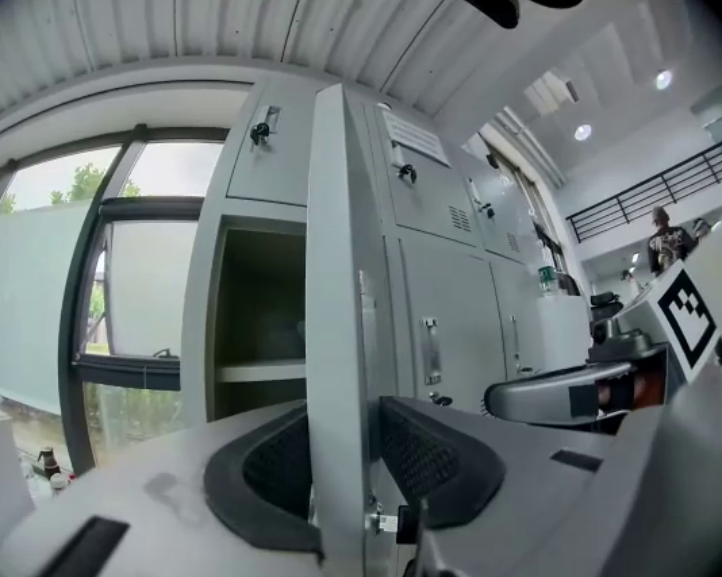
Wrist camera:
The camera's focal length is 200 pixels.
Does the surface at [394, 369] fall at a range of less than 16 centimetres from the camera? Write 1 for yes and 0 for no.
0
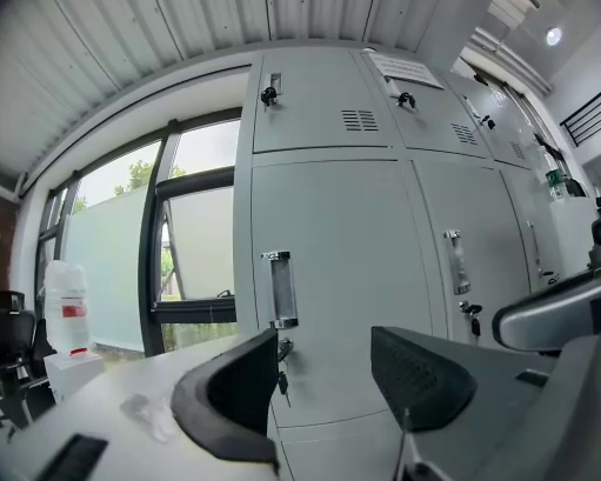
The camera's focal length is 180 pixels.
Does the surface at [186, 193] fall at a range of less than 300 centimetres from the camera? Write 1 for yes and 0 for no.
1
